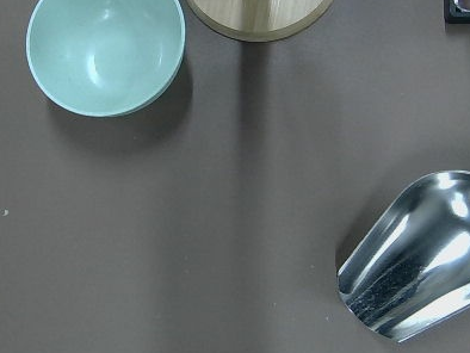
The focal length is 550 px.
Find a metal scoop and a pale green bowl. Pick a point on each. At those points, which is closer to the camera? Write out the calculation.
Metal scoop: at (446, 246), depth ≈ 42.7 cm
Pale green bowl: at (106, 25), depth ≈ 50.2 cm
Comparison: 42.7 < 50.2
Answer: metal scoop
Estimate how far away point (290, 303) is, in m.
0.46
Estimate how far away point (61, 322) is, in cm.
47.7
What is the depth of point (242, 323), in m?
0.46
